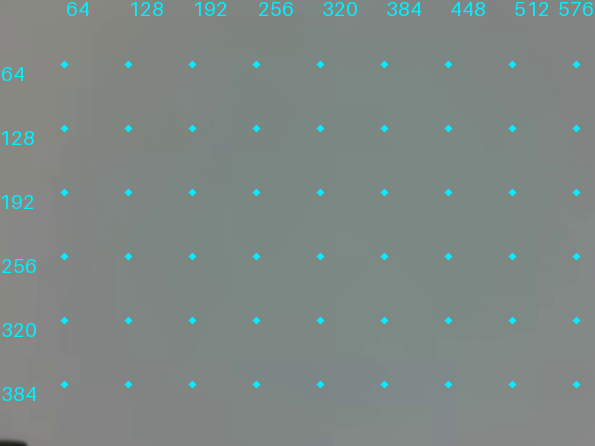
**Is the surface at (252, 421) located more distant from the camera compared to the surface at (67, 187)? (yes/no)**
No

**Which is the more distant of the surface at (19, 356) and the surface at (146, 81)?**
The surface at (146, 81)

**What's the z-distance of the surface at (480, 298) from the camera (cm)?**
Roughly 34.0 centimetres

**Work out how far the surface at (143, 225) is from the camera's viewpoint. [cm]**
Roughly 35.5 centimetres

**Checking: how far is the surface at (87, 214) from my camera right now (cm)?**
Roughly 35.7 centimetres

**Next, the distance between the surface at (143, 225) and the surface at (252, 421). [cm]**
Roughly 10.2 centimetres

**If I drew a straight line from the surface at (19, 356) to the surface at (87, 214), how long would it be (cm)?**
Roughly 6.9 centimetres

